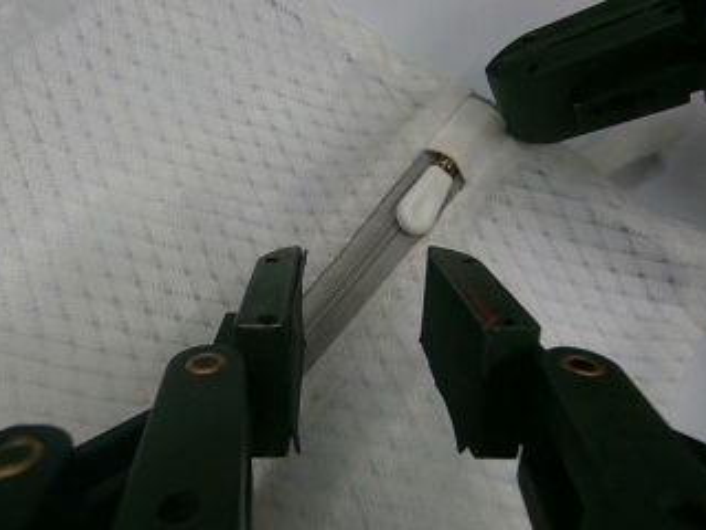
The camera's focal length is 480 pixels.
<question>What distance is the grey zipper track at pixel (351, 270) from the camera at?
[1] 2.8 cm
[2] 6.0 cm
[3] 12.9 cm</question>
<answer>[3]</answer>
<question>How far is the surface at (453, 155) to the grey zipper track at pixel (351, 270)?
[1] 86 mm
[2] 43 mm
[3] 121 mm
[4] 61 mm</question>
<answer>[2]</answer>
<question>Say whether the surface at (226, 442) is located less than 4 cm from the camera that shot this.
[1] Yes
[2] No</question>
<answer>[2]</answer>
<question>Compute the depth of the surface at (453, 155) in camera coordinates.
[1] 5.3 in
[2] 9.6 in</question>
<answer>[1]</answer>
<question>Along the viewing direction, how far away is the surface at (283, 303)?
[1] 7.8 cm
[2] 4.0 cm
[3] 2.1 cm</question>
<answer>[1]</answer>
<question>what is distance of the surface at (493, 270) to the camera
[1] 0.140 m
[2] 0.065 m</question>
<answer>[1]</answer>
